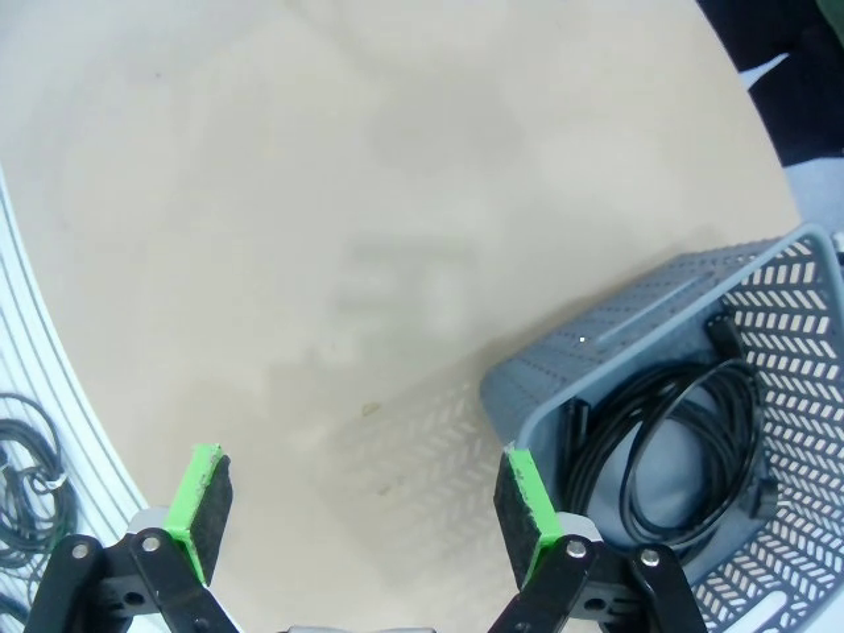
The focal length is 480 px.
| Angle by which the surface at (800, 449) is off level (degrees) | 88 |
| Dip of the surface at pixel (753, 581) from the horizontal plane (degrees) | 87 |
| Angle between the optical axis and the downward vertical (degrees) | 6 |
